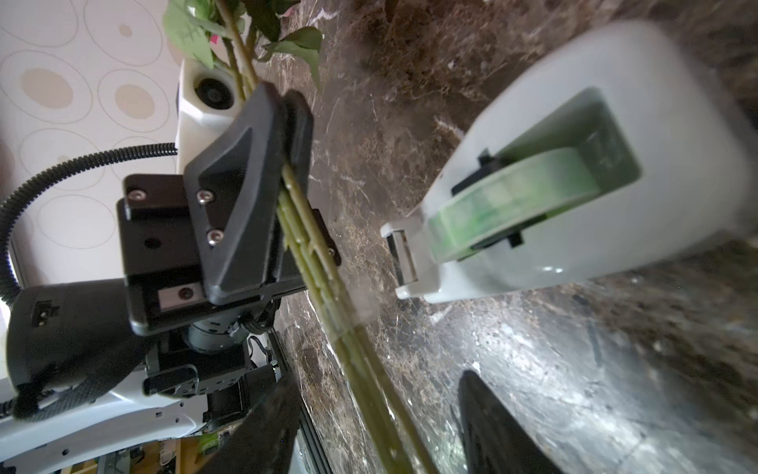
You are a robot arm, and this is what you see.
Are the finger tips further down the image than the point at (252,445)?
no
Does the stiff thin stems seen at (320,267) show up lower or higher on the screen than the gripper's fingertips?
higher
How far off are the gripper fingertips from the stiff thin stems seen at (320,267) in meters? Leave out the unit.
0.045
